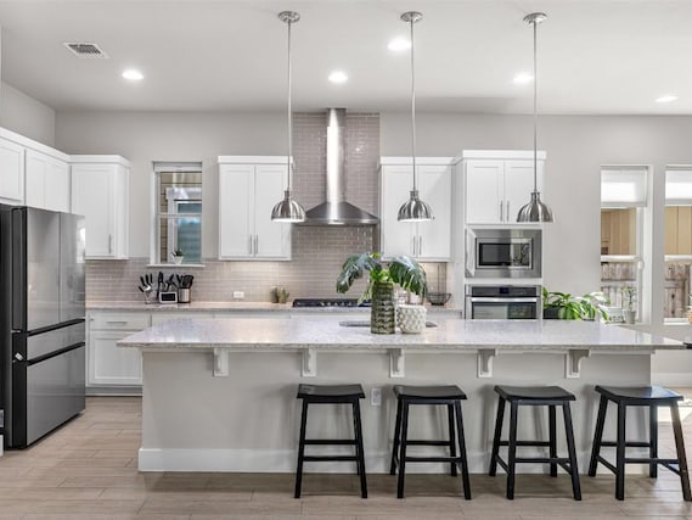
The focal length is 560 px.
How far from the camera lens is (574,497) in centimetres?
321

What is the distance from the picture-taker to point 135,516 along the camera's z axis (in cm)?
288

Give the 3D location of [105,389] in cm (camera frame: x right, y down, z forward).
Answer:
(-236, 126, 541)

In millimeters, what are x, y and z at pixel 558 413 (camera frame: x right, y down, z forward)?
(1363, 982, 3625)

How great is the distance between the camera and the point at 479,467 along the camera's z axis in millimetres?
3586

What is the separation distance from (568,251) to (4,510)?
550 centimetres

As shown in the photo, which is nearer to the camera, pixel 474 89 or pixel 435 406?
pixel 435 406

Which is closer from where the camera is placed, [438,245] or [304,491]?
[304,491]

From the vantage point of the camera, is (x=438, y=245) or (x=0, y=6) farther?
(x=438, y=245)

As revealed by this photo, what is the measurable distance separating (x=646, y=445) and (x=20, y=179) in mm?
5044

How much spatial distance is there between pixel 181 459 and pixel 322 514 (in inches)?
42.1

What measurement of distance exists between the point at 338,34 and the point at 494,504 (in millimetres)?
3184

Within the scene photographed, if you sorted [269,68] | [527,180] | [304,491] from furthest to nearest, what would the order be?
[527,180] → [269,68] → [304,491]

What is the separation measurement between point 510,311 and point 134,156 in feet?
13.8

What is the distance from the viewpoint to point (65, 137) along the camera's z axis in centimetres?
590

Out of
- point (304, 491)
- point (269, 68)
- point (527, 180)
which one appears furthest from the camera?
point (527, 180)

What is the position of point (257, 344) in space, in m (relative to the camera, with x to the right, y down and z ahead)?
(-0.50, 0.47, 3.11)

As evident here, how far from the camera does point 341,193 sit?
19.4ft

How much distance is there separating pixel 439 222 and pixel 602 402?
2695 mm

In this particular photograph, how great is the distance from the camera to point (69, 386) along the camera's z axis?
176 inches

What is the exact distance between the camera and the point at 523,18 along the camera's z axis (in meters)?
3.72

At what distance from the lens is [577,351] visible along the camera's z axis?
352 centimetres

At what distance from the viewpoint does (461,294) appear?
542 cm
